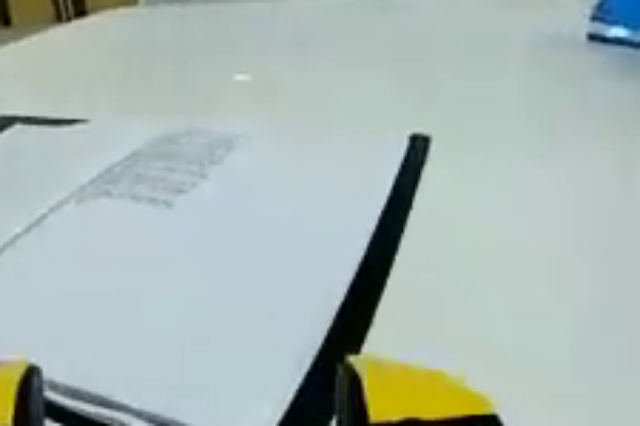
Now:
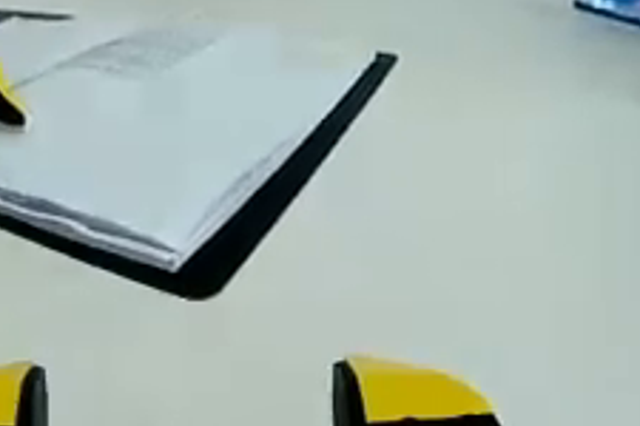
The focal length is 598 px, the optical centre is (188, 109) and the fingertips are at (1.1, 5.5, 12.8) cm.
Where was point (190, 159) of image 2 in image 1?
[250, 315]
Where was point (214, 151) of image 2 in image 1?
[276, 306]
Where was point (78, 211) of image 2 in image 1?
[136, 407]
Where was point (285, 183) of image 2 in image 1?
[351, 325]
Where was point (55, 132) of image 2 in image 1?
[88, 290]
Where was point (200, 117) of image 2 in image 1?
[244, 252]
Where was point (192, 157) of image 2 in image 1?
[251, 312]
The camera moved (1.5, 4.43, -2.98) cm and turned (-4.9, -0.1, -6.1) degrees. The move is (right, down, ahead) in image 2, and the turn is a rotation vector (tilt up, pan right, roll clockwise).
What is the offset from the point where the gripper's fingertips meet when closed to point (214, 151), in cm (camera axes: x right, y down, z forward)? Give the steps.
Match in image 1: (276, 306)
Lens distortion: small
Corrected for the turn = (276, 306) rotated by (4.9, 0.1, 6.1) degrees = (257, 259)
Disparity in y = 259 - 151 = 108 px
Pixels from centre = 259 - 109 = 150 px
Depth = (focal length · move down - pixels from centre · move ahead) / disparity = (598 · 4.43 - 150 · (-2.98)) / 108 = (2649.14 - (-447)) / 108 = 3096.14 / 108 = 28.7 cm
Right of the camera = (x - centre x) · depth / focal length = (214 - 188) · 28.7 / 598 = 1.2 cm
Down from the camera = (y - centre y) · depth / focal length = (151 - 109) · 28.7 / 598 = 2.0 cm
From the fingertips = (right, down, depth) - fingertips = (1.2, 2.0, 28.7) - (1.1, 5.5, 12.8) = (0.1, -3.5, 15.9) cm
Between the fingers? no
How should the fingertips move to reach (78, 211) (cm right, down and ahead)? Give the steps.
Match in image 1: (136, 407)
Lens distortion: too large to triangulate
Estimated depth ≈ 23.1 cm
Right of the camera ≈ -4.3 cm
Down from the camera ≈ 4.1 cm
From the fingertips = (right, down, depth) - fingertips = (-4.3, 4.1, 23.1) - (1.1, 5.5, 12.8) = (-5.4, -1.4, 10.3) cm
Between the fingers? no
